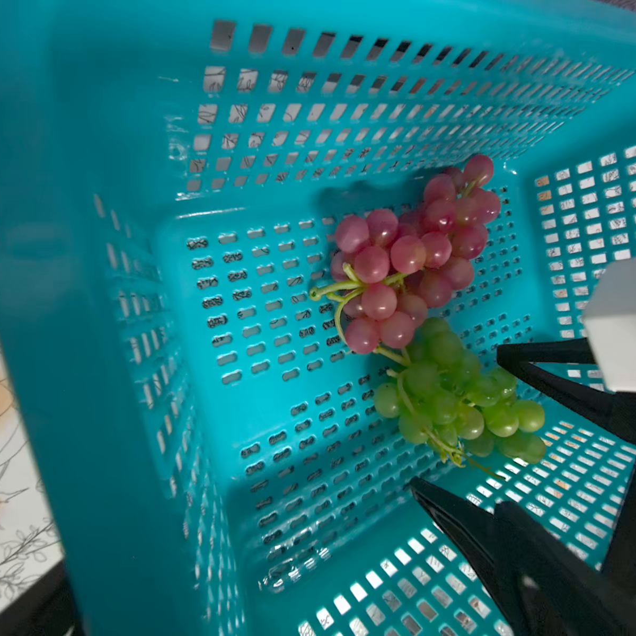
how far should the hand go to the side and up or down to be in front of the teal basket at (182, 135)
Use inches. Positive means right and up.
Answer: [-2, +3]
How far into the scene is the teal basket, counting from the camera, in inches?
Answer: 5
